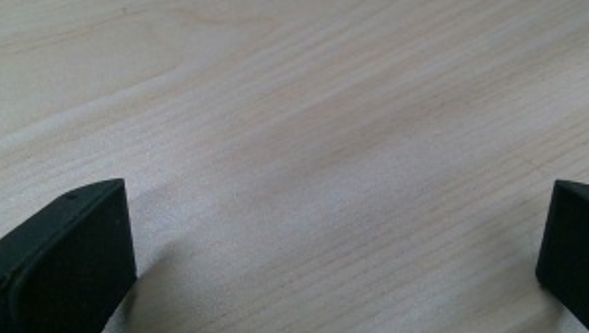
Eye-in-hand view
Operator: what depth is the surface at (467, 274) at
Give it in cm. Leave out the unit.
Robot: 10.3
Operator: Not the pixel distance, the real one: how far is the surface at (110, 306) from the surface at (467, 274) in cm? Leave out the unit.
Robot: 7.9
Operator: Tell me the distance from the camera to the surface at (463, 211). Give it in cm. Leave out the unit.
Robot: 11.0
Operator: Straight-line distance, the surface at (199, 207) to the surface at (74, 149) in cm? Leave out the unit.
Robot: 4.2
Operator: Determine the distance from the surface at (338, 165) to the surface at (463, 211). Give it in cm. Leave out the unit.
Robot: 3.4
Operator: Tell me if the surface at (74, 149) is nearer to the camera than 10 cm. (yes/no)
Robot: no
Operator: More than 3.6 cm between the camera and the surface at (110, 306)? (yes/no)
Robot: yes
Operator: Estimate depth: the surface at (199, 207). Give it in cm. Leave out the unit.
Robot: 11.3
